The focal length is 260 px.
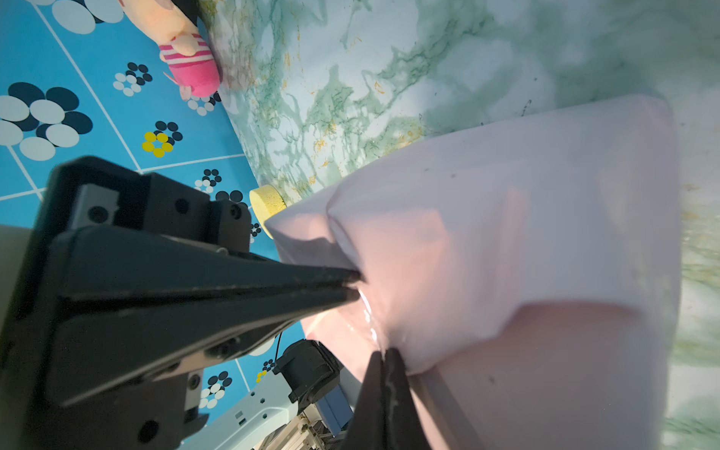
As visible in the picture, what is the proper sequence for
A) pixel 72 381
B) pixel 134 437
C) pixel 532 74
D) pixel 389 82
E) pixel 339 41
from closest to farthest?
pixel 72 381
pixel 134 437
pixel 532 74
pixel 389 82
pixel 339 41

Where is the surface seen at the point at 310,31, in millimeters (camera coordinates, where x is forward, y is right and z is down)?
(250, -48, -177)

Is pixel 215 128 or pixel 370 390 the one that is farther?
pixel 215 128

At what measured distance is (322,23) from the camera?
0.771 ft

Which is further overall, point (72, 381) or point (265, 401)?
point (265, 401)

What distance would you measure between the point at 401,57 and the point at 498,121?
8.6 cm

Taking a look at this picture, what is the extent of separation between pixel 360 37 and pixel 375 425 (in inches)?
9.44

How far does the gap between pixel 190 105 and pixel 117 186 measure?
22.21 inches

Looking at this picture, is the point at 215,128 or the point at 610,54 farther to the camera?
the point at 215,128

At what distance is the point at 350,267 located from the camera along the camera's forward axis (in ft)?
0.321

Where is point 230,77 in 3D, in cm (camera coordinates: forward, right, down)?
(43.8, -21.6, -23.2)

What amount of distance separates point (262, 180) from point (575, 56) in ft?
1.751

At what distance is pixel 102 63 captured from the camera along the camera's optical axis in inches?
18.74

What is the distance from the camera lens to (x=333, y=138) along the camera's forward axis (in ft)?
0.968

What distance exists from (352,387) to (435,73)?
2.461ft

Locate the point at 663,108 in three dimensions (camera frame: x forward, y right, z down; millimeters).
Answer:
(103, 135, -48)

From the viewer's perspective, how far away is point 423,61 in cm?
17.7

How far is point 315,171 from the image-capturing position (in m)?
0.362

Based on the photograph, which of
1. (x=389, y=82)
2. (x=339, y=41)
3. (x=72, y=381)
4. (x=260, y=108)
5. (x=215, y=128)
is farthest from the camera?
(x=215, y=128)

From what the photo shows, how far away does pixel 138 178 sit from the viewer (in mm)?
109

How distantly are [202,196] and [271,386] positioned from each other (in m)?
0.364

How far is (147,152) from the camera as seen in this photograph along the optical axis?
0.527 meters

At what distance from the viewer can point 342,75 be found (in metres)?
0.241
